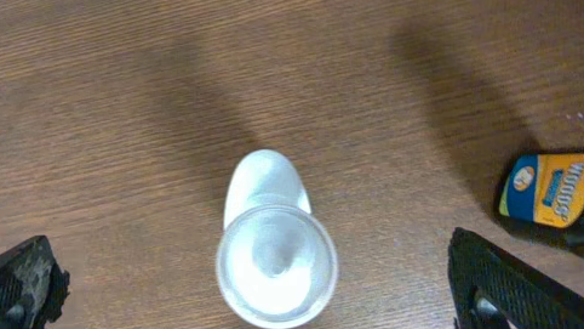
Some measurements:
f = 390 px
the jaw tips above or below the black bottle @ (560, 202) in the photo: below
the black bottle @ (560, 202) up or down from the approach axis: down
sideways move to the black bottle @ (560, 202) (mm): 147 to the right
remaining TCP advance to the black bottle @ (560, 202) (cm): 7.3
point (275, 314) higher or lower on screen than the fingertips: lower
